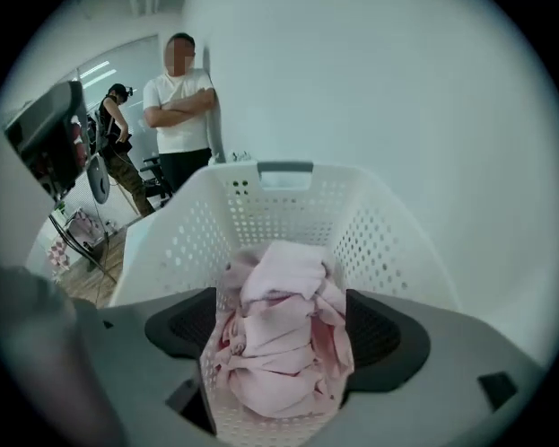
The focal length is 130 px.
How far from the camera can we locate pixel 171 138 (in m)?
0.67

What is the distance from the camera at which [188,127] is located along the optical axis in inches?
26.68

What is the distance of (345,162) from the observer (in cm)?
25.5

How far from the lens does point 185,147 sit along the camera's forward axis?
74.7 cm

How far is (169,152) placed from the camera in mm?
719

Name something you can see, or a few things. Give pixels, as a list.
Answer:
- white perforated basket (259,186)
- pink clothes (278,347)

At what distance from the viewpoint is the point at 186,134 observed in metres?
0.69

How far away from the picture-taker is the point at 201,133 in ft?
2.49

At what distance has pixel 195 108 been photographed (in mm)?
586
